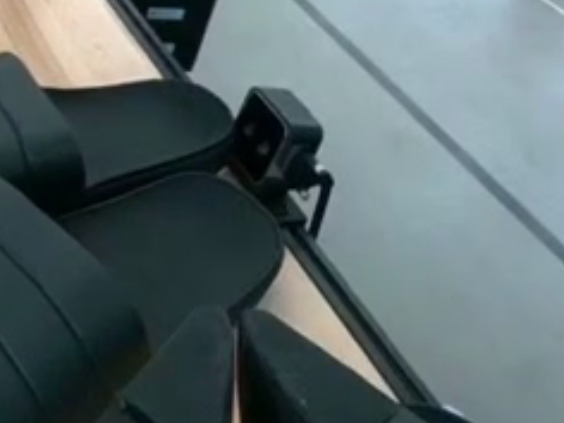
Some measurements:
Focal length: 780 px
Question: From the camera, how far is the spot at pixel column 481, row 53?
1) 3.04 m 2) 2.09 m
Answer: 1

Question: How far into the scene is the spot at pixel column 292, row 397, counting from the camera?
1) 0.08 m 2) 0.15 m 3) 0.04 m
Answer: 1

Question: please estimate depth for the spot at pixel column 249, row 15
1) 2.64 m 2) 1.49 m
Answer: 1

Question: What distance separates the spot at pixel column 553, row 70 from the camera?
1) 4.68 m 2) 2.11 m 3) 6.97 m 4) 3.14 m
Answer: 4

